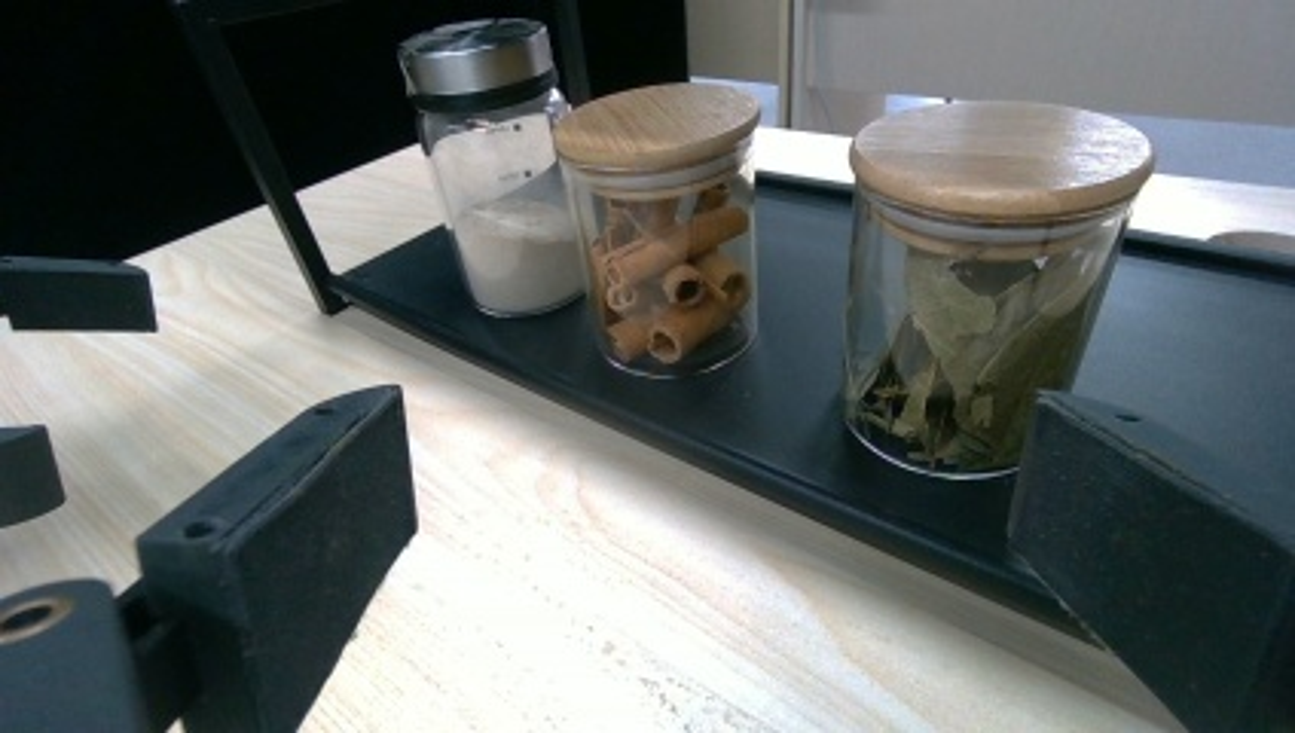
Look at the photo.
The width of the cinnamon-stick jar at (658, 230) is 56 mm.
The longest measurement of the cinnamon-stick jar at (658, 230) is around 97 mm.
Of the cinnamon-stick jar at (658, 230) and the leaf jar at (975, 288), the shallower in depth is the leaf jar.
